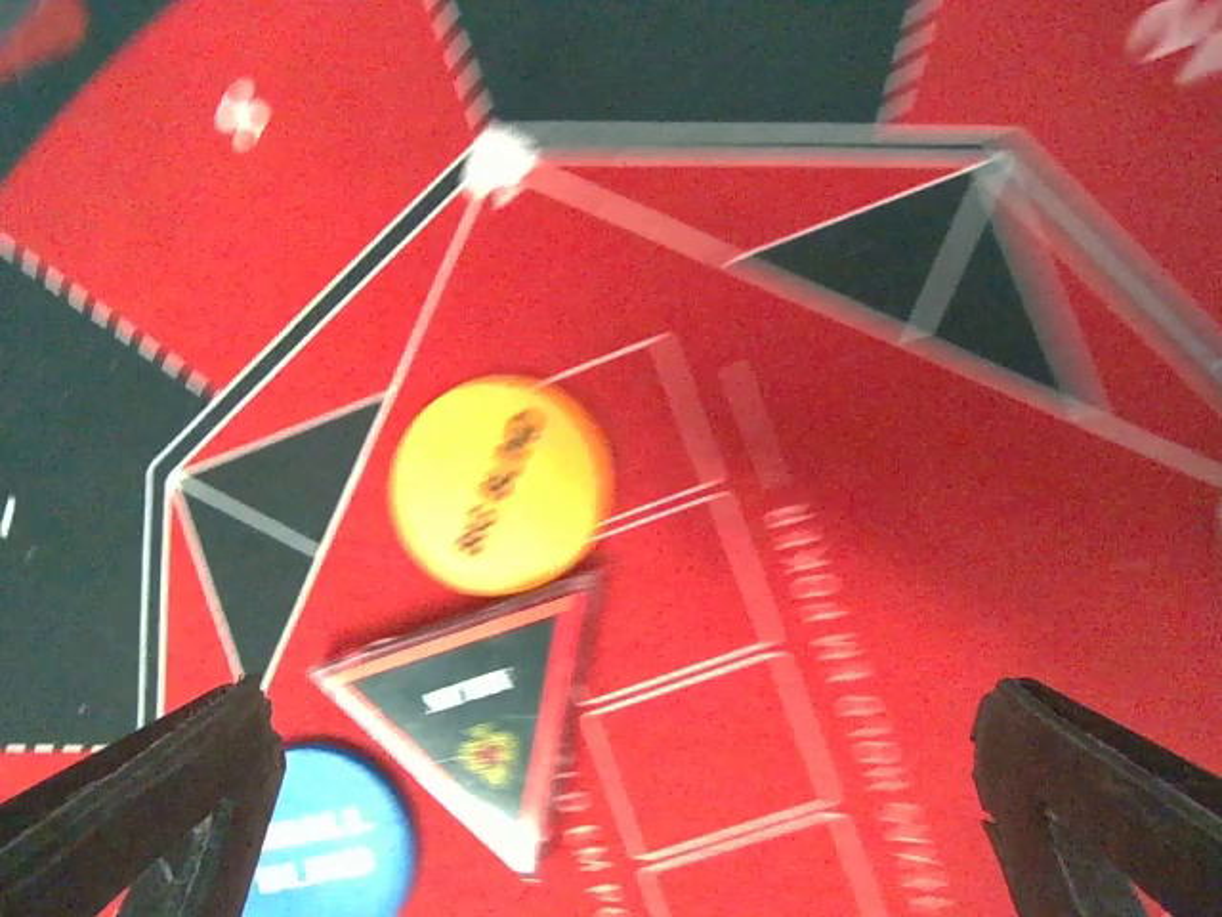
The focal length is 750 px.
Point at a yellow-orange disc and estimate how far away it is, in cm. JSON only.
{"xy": [503, 467], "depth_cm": 16.8}
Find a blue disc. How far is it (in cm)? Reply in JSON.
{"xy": [337, 858], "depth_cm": 17.2}
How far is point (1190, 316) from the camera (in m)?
0.156
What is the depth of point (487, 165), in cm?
17.2
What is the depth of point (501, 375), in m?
0.172
